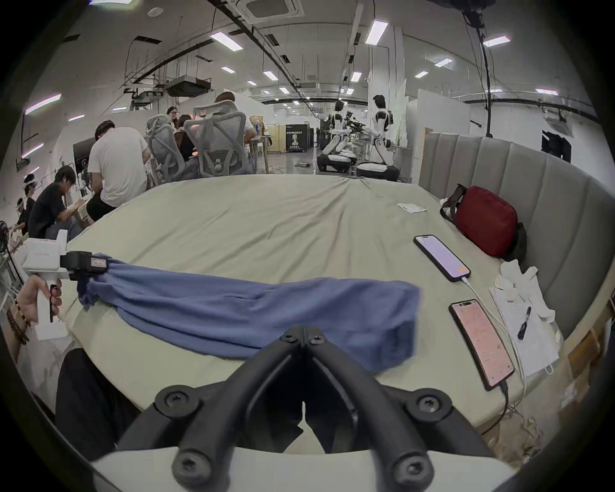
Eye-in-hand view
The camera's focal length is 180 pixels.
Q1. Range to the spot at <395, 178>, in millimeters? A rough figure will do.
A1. around 2580 mm

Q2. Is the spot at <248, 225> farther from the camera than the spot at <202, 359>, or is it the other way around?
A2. the spot at <248, 225>

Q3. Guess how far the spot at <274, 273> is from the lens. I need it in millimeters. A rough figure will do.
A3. around 314 mm

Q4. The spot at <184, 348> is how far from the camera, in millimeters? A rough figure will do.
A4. around 177 mm

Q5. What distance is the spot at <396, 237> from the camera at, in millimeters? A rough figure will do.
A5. around 424 mm

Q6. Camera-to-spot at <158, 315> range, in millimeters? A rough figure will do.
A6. around 198 mm

